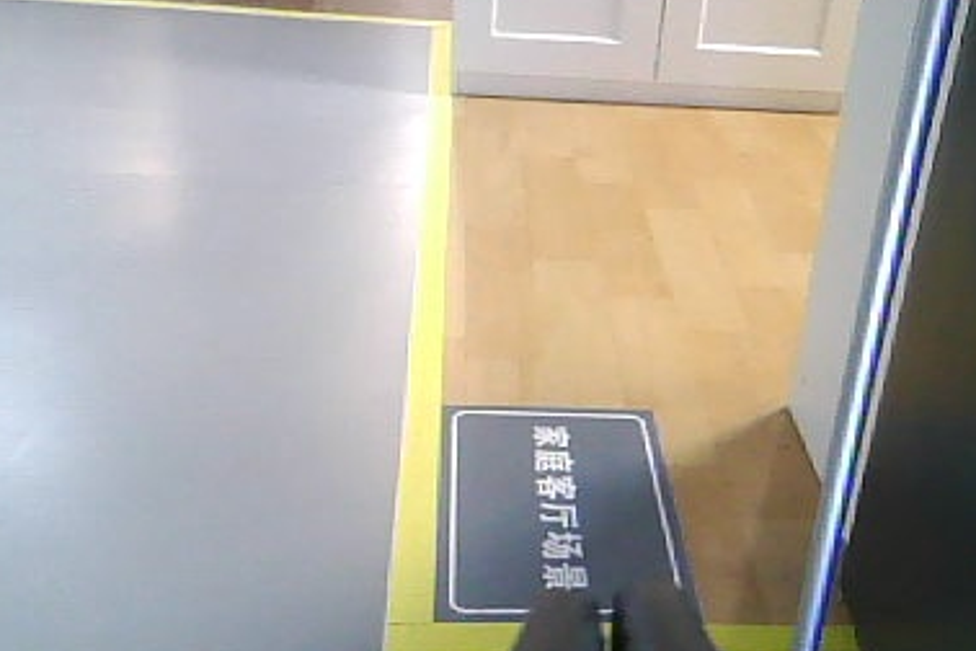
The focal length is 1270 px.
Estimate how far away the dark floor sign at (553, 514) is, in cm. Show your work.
Real size: about 30.3 cm
Edges: (440, 514), (675, 514)
Apparent size = 675 - 440 = 235 px
Depth = focal length * real size / apparent size = 1270 * 30.3 / 235 = 163.7 cm
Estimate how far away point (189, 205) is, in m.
2.388
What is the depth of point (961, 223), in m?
1.184
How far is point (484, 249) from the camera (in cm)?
232.0
